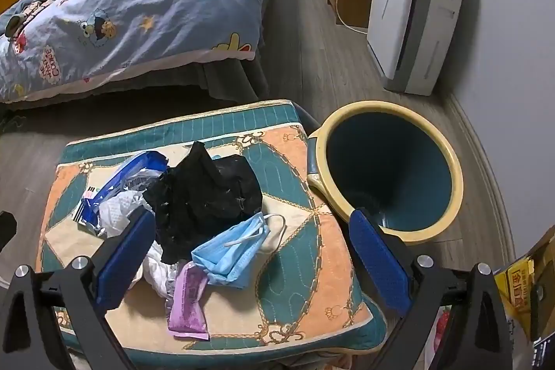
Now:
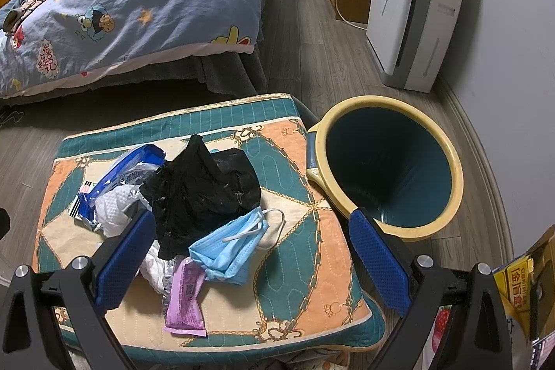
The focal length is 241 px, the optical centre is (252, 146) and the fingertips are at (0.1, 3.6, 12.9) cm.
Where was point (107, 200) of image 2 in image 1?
[111, 205]
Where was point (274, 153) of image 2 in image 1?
[275, 159]
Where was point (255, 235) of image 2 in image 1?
[256, 240]
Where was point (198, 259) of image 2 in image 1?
[200, 263]
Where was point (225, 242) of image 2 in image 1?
[227, 247]
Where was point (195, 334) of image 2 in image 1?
[198, 337]
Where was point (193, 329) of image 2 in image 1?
[195, 332]
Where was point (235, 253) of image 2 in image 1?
[237, 257]
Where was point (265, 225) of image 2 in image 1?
[266, 229]
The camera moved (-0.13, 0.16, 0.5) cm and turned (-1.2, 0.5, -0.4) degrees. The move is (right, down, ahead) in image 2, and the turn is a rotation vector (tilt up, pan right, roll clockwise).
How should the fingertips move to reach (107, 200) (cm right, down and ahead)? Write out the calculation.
Match in image 1: (111, 205)
Lens distortion: too large to triangulate
Depth by eye ≈ 23.2 cm
Right of the camera ≈ -16.4 cm
Down from the camera ≈ 6.0 cm
From the fingertips = (right, down, depth) - fingertips = (-16.4, 6.0, 23.2) - (0.1, 3.6, 12.9) = (-16.5, 2.4, 10.3) cm
Would closing now pinch that exact spot? no
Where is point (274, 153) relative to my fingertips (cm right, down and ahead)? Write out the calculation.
Match in image 1: (275, 159)
Lens distortion: small
With the camera's turn undone = (275, 159) rotated by (1.2, -0.5, 0.4) degrees = (273, 154)
Disparity in x = 273 - 274 = -1 px, too small to triangulate
Depth by eye ≈ 36.2 cm
Right of the camera = (x - centre x) * depth / focal length = (274 - 252) * 36.2 / 241 = 3.3 cm
Down from the camera = (y - centre y) * depth / focal length = (153 - 146) * 36.2 / 241 = 1.1 cm
From the fingertips = (right, down, depth) - fingertips = (3.3, 1.1, 36.2) - (0.1, 3.6, 12.9) = (3.2, -2.5, 23.3) cm
Would closing now pinch that exact spot? no
